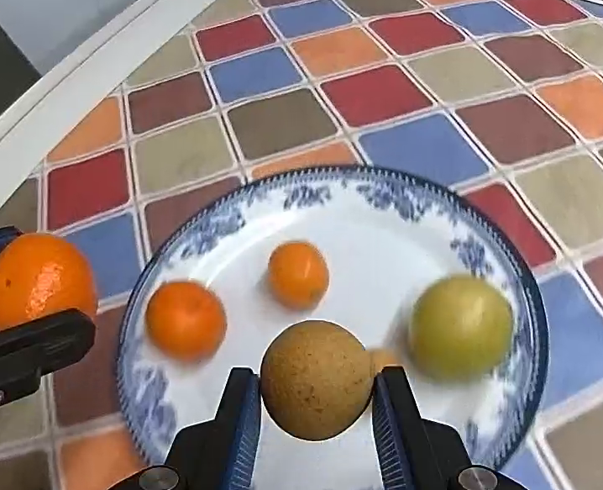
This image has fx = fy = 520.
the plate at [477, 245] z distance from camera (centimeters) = 26.9
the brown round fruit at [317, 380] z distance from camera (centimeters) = 11.2
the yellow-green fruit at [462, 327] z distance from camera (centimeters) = 21.1
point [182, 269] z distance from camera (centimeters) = 28.8
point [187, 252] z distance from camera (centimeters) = 29.3
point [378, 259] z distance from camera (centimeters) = 28.2
